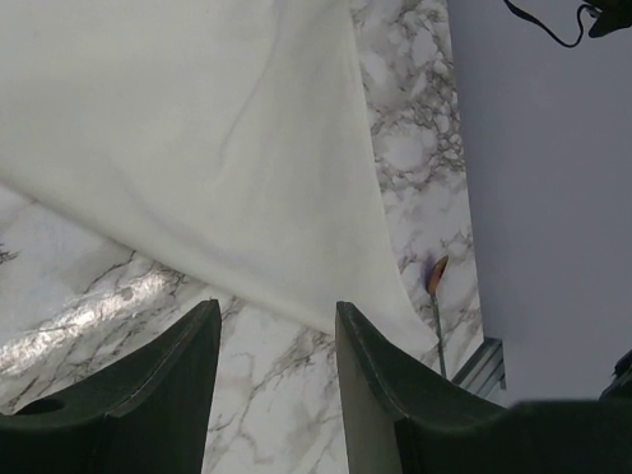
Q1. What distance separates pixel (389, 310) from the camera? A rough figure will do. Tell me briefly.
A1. Roughly 558 millimetres.

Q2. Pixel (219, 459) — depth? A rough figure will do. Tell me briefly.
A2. Depth: 390 millimetres.

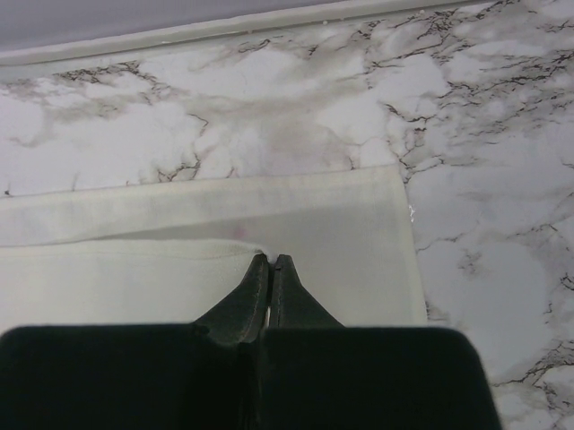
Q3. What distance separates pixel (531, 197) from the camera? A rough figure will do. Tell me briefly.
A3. Roughly 217 millimetres.

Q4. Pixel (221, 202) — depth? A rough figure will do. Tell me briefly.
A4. Depth: 238 millimetres.

